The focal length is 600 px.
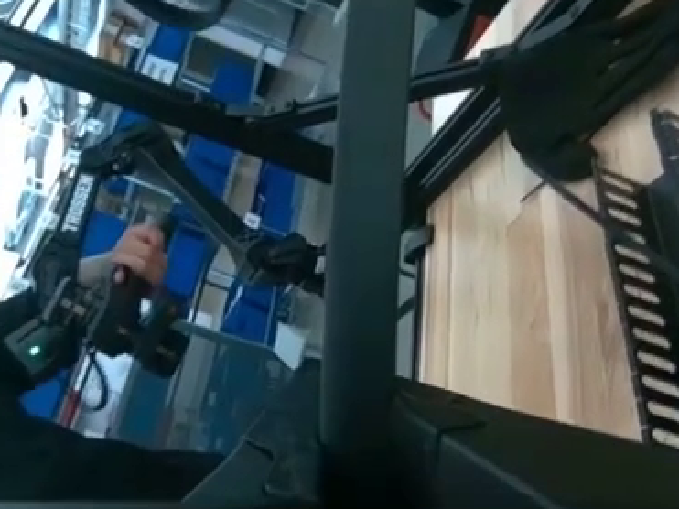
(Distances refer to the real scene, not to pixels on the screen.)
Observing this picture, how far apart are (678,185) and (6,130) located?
366.4cm

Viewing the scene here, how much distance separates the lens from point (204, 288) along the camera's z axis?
3577 mm

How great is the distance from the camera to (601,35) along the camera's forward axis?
1.570 ft

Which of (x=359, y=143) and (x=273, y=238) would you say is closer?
(x=359, y=143)

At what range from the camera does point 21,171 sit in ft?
10.902

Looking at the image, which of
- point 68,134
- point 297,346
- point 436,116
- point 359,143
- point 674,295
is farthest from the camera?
point 68,134

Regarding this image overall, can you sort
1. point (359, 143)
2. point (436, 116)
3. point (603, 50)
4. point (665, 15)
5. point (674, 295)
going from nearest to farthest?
point (359, 143) → point (674, 295) → point (665, 15) → point (603, 50) → point (436, 116)

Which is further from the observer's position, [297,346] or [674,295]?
[297,346]

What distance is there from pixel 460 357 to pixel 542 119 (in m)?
0.217

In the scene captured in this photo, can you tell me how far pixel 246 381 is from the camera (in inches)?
73.76

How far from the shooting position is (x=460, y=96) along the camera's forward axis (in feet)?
2.343

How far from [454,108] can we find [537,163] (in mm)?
225

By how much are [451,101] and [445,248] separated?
0.663 ft

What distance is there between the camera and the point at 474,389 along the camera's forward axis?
1.687ft

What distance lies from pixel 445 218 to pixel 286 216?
3.124 meters

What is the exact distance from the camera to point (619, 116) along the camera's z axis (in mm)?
466

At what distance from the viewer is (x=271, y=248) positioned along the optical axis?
2.843ft

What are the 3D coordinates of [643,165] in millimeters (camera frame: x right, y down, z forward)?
(202, -59, 425)

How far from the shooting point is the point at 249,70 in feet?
11.693

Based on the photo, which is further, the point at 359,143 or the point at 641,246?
the point at 641,246

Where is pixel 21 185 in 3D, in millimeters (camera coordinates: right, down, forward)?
(-1894, -411, 3330)

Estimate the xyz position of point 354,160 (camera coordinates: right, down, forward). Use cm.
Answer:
(0.2, -1.2, 7.7)

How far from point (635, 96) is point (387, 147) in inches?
17.14
